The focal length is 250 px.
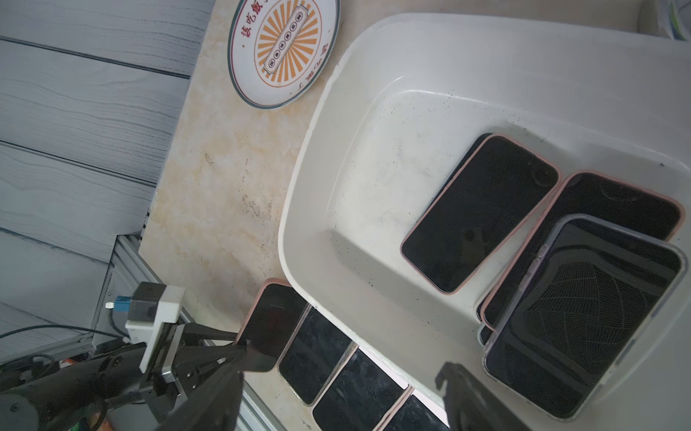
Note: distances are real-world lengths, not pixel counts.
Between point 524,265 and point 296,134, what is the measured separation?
0.316m

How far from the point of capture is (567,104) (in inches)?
8.85

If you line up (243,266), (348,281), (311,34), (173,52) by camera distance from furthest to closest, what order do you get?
1. (173,52)
2. (243,266)
3. (311,34)
4. (348,281)

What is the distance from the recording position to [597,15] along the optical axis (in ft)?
0.765

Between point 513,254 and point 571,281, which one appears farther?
point 513,254

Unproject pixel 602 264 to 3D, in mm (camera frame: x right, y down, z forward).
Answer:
(196, 35, 189)

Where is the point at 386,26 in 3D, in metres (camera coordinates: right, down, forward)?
(0.036, -0.158, 0.229)

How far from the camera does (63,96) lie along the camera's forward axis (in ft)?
1.300

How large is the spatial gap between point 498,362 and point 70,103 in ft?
2.245

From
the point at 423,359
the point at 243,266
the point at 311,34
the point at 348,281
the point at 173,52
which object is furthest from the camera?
the point at 173,52

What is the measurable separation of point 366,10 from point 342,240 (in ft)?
0.908

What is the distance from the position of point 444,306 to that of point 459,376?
0.697 feet

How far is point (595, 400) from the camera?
0.696 ft

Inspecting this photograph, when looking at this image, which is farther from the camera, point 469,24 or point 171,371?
point 171,371

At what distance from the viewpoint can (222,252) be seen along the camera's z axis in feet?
1.403

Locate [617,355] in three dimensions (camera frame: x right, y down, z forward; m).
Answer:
(0.205, 0.099, 0.184)

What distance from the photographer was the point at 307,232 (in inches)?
11.73

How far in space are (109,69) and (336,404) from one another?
23.98 inches

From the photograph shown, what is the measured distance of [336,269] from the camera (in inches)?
12.02

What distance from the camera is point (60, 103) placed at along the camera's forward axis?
1.306 ft

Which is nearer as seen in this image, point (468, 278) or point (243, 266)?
point (468, 278)

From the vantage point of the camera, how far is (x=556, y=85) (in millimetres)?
217

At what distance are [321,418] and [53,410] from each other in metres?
0.276
